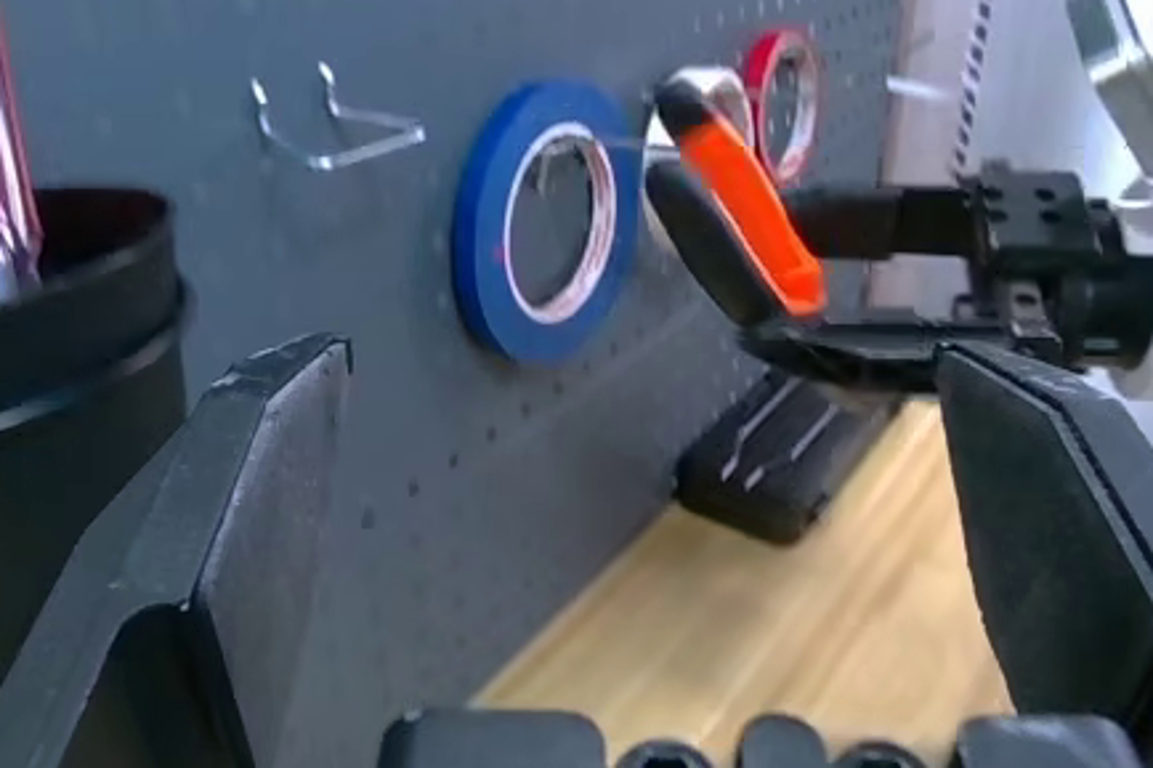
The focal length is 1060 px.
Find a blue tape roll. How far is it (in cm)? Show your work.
Position in the image: (548, 115)
Endpoints: (533, 358), (558, 81)
Size in pixels = √((558 − 533)² + (358 − 81)²) = 278 px
Real size ≈ 11.2 cm
Distance from the camera = focal length × real size ÷ size in pixels = 1060 × 11.2 ÷ 278 = 42.7 cm
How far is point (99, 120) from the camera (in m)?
0.268
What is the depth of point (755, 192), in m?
0.357
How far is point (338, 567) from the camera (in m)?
0.385
